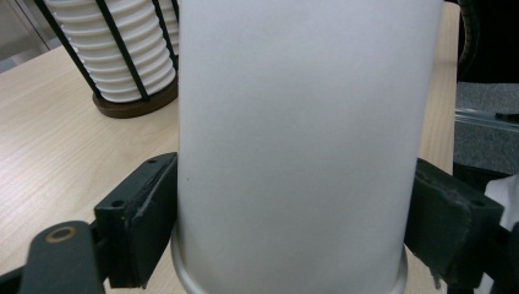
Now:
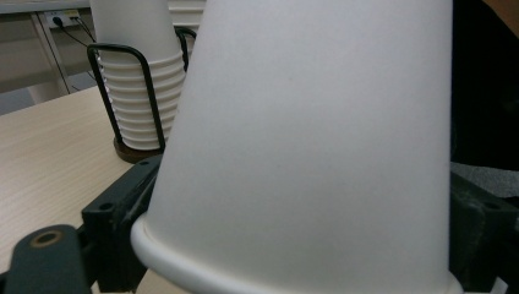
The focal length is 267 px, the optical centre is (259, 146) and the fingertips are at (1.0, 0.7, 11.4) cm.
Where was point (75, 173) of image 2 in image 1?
[57, 135]
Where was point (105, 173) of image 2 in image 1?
[90, 131]
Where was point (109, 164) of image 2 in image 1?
[93, 122]
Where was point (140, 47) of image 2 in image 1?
out of view
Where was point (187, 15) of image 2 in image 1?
out of view
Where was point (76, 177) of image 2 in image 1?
[59, 139]
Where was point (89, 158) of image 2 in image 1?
[71, 118]
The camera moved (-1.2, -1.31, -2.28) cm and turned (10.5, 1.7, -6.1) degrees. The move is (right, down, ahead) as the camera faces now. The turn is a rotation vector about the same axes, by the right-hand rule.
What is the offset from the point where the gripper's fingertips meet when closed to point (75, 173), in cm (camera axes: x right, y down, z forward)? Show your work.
Same point in image 1: (57, 135)
Lens distortion: small
Without the rotation = (57, 135) rotated by (-10.5, -1.7, 6.1) degrees = (44, 162)
Parallax in x = 44 − 75 = -31 px
Pixels from centre = 44 − 259 = -215 px
Depth = (focal length × move right − pixels from centre × move ahead) / parallax = (267 × (-1.2) − (-215) × (-2.28)) / (-31) = (-320.4 − 490.2) / (-31) = -810.6 / (-31) = 26.1 cm
Right of the camera ≈ -18.3 cm
Down from the camera ≈ 2.6 cm
Offset = (right, down, depth) − fingertips = (-18.3, 2.6, 26.1) − (1.0, 0.7, 11.4) = (-19.3, 1.9, 14.7) cm
If I closed now, would that point be between the fingertips? no
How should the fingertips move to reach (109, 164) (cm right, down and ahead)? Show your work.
Same point in image 1: (93, 122)
Lens distortion: small
Without the rotation = (93, 122) rotated by (-10.5, -1.7, 6.1) degrees = (84, 153)
Parallax in x = 84 − 109 = -25 px
Pixels from centre = 84 − 259 = -175 px
Depth = (focal length × move right − pixels from centre × move ahead) / parallax = (267 × (-1.2) − (-175) × (-2.28)) / (-25) = (-320.4 − 399) / (-25) = -719.4 / (-25) = 28.8 cm
Right of the camera ≈ -16.4 cm
Down from the camera ≈ 1.9 cm
Offset = (right, down, depth) − fingertips = (-16.4, 1.9, 28.8) − (1.0, 0.7, 11.4) = (-17.4, 1.2, 17.4) cm
If I closed now, would that point be between the fingertips? no
